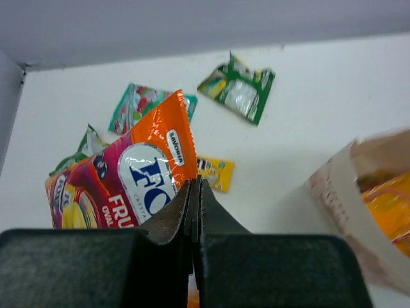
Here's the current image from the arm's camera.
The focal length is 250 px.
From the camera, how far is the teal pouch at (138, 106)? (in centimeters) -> Roughly 53.7 cm.
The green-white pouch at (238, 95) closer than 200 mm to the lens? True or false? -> false
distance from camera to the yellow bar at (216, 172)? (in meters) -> 0.484 m, roughly.
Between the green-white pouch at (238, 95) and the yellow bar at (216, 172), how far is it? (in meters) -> About 0.174 m, straight-line.
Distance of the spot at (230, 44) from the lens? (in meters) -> 0.646 m, roughly.
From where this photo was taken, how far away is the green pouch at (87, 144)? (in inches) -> 19.6 in or so.
